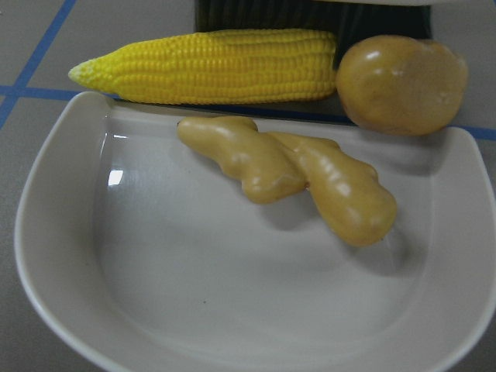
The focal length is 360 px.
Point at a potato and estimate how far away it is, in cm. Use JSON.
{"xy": [398, 80], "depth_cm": 19.2}
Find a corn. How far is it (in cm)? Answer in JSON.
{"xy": [225, 66], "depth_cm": 22.5}
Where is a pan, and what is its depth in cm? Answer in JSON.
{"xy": [233, 294], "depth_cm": 19.1}
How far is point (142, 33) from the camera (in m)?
0.30
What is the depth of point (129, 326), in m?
0.18
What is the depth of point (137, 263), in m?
0.20
